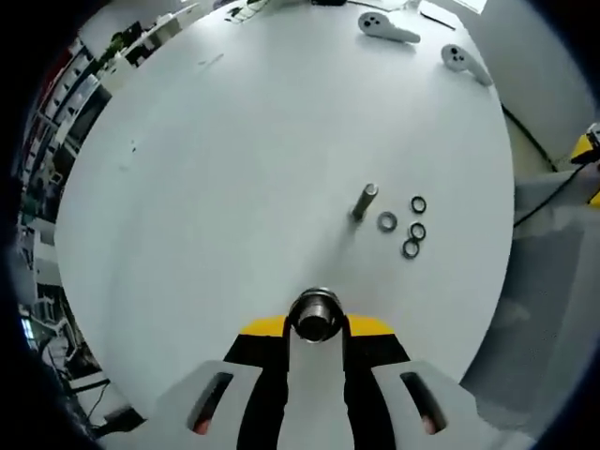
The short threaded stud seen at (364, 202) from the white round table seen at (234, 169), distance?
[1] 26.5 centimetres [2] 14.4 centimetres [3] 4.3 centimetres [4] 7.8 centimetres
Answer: [2] 14.4 centimetres
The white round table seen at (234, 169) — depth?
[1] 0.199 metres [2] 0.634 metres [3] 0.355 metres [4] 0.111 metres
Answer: [1] 0.199 metres
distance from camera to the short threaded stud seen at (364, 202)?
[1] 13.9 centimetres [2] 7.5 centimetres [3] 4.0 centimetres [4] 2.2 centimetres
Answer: [1] 13.9 centimetres
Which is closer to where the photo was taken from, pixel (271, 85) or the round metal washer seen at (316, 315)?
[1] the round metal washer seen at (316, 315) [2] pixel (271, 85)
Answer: [1] the round metal washer seen at (316, 315)
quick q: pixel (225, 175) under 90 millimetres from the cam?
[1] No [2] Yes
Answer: [1] No
